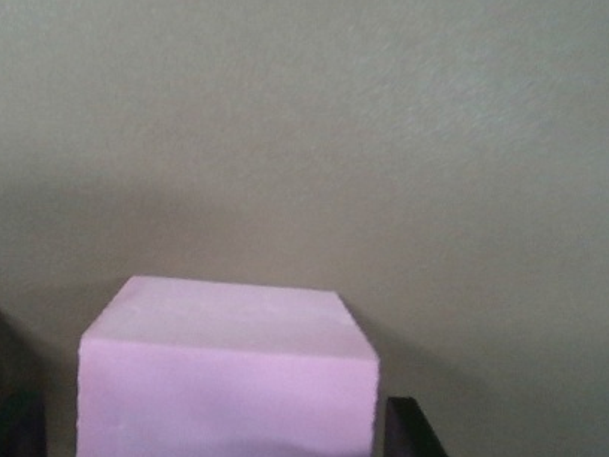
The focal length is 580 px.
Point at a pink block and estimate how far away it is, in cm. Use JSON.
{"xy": [226, 395], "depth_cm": 11.7}
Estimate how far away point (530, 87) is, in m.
0.172
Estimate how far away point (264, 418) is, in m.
0.118
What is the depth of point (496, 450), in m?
0.182
